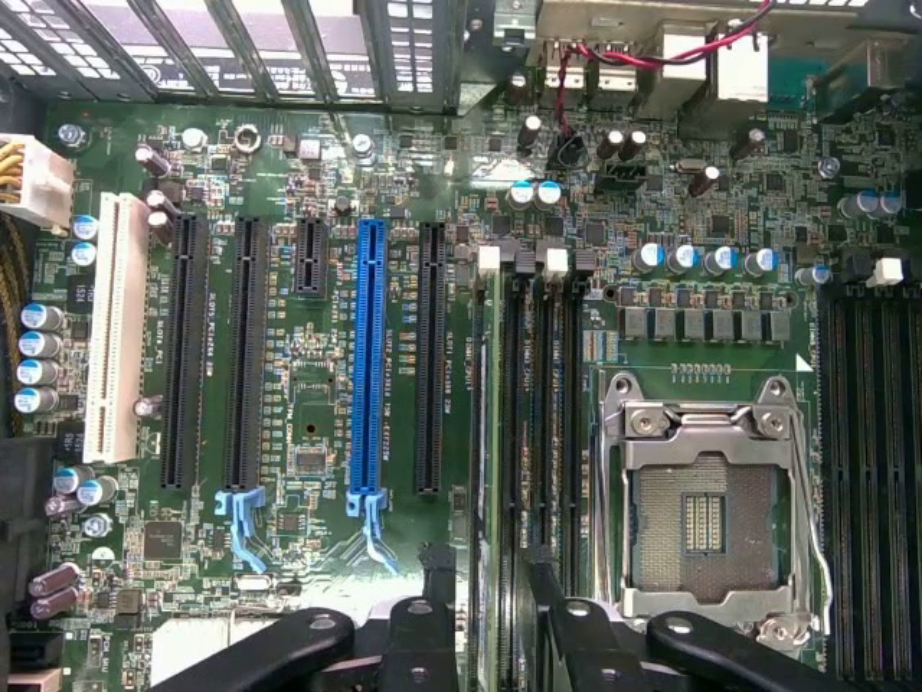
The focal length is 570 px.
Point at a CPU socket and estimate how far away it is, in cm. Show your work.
Location: (708, 506)
Edge pixels: (594, 504), (811, 510)
Size in pixels = √((811 − 594)² + (510 − 504)²) = 217 px
Real size ≈ 7.7 cm
Depth = focal length × real size / size in pixels = 570 × 7.7 / 217 = 20.2 cm
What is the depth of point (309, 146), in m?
0.199
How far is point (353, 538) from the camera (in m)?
0.191
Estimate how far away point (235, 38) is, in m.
0.164
